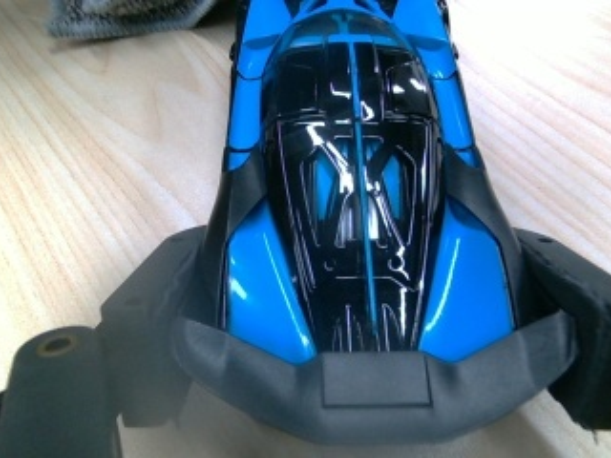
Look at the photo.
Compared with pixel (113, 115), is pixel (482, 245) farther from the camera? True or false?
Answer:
False.
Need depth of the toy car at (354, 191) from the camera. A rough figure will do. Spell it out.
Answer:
Eight centimetres.
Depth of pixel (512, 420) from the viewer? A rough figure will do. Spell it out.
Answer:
Nine centimetres.
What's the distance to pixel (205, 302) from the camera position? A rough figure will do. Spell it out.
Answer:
Seven centimetres.
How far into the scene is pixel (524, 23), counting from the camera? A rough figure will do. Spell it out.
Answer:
Sixteen centimetres.
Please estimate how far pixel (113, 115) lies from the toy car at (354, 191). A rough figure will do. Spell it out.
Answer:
Ten centimetres.
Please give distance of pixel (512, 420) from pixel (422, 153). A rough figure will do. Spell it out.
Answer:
Six centimetres.
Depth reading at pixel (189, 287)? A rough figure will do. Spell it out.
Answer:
Seven centimetres.
